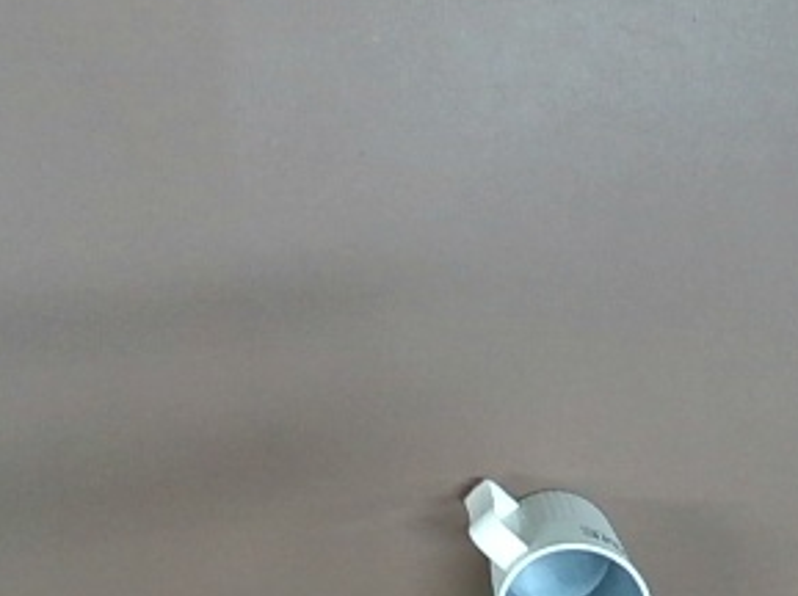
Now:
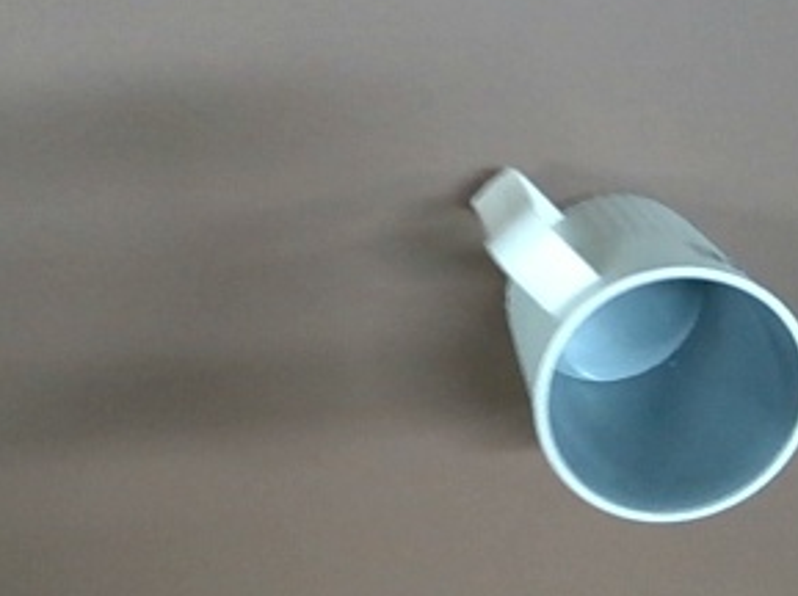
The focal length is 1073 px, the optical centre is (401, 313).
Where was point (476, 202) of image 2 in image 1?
[465, 500]
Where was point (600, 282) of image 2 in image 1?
[529, 550]
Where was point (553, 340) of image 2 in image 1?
[505, 580]
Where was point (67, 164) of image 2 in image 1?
[229, 477]
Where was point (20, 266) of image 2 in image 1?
[197, 536]
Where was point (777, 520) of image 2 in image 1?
out of view
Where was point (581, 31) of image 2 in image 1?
[523, 401]
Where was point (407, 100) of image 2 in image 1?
[424, 440]
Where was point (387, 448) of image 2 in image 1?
out of view
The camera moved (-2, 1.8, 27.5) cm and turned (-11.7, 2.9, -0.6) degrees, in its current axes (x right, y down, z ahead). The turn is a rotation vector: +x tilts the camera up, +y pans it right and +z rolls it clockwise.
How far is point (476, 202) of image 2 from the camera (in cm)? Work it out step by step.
Same point in image 1: (465, 500)
Lens distortion: small
Corrected for the turn = (465, 500) rotated by (11.7, -2.9, 0.6) degrees = (409, 279)
Parallax in y = 279 - 202 = 77 px
Pixels from centre = 279 - 313 = -34 px
Depth = (focal length * move down - pixels from centre * move ahead) / parallax = (1073 * 1.8 - (-34) * 27.5) / 77 = (1931.4 - (-935)) / 77 = 2866.4 / 77 = 37.2 cm
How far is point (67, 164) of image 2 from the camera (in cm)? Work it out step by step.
Same point in image 1: (229, 477)
Lens distortion: small
Corrected for the turn = (229, 477) rotated by (11.7, -2.9, 0.6) degrees = (174, 255)
Parallax in x = 174 - 67 = 107 px
Pixels from centre = 174 - 401 = -227 px
Depth = (focal length * move right - pixels from centre * move ahead) / parallax = (1073 * (-2) - (-227) * 27.5) / 107 = (-2146 - (-6242.5)) / 107 = 4096.5 / 107 = 38.3 cm
